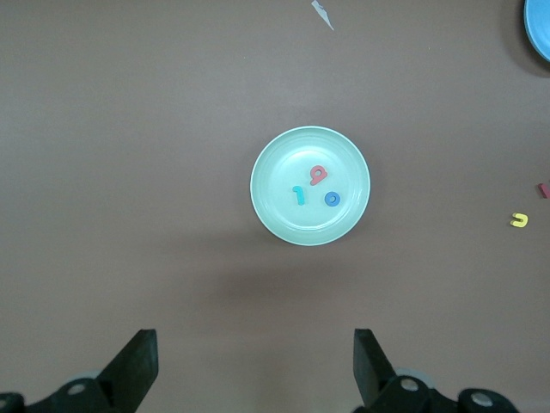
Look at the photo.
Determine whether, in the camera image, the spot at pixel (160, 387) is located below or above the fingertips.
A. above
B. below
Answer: B
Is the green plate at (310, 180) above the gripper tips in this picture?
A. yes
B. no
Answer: A
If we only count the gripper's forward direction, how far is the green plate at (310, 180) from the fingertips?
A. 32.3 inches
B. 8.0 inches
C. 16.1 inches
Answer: C
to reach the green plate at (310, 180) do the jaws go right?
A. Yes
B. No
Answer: A
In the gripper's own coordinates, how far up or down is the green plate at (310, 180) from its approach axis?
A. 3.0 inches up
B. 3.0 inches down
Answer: A
